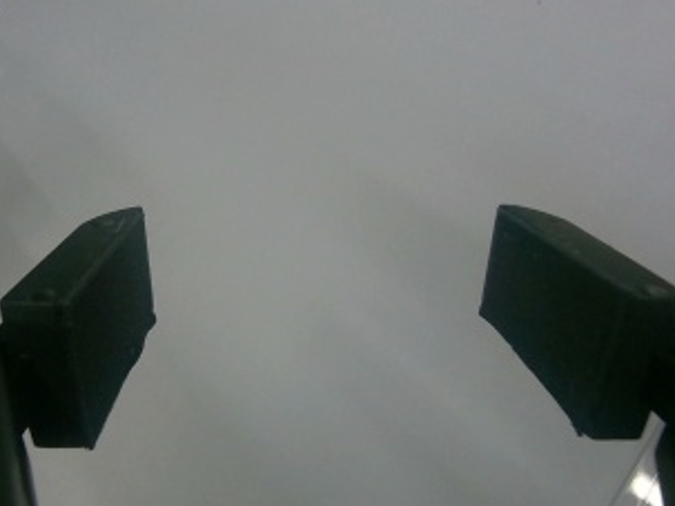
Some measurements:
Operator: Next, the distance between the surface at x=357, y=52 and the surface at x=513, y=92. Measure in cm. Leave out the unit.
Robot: 9.1
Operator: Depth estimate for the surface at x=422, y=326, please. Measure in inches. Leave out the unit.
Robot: 8.1
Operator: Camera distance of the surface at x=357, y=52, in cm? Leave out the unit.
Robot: 28.4
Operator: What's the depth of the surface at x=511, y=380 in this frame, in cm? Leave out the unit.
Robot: 19.0
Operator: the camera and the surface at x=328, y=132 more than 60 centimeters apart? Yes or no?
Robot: No
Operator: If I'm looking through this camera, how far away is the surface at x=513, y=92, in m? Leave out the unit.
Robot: 0.248
